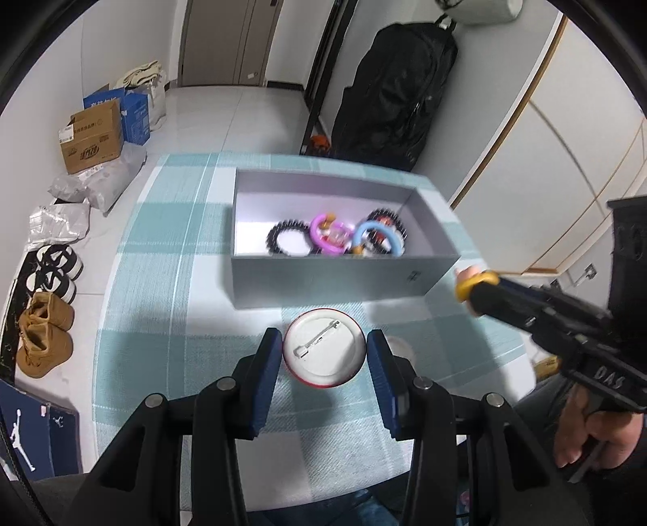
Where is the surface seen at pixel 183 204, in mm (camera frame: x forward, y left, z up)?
(226, 146, 75)

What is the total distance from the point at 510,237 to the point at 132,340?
909 millimetres

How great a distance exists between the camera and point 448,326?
0.735ft

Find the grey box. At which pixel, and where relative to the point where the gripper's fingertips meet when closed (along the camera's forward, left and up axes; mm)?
(323, 278), offset (39, -1, 33)

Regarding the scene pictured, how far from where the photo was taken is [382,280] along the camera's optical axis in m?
0.19

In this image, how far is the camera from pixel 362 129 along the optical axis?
487 mm

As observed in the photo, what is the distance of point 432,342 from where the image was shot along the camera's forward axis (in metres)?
0.21

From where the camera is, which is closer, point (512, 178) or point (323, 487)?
point (323, 487)

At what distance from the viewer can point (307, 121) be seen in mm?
1458

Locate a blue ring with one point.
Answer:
(378,239)

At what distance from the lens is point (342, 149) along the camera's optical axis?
571 millimetres

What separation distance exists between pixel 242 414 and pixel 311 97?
2170mm

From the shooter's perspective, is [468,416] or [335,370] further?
[335,370]

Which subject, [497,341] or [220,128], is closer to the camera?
[497,341]

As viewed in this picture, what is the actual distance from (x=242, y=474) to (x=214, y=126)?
1.56m

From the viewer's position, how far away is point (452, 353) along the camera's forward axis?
20.6cm

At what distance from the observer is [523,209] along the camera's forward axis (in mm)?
516

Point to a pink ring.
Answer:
[327,236]

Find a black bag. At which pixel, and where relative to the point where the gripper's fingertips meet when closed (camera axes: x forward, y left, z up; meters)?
(398, 97), offset (0.258, -0.151, 0.391)

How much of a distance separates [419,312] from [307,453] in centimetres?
16.0

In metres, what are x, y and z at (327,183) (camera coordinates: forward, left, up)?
(0.217, -0.004, 0.085)

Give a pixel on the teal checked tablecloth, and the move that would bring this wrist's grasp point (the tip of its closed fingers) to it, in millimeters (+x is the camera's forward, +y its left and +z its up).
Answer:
(161, 291), offset (38, 128, 23)
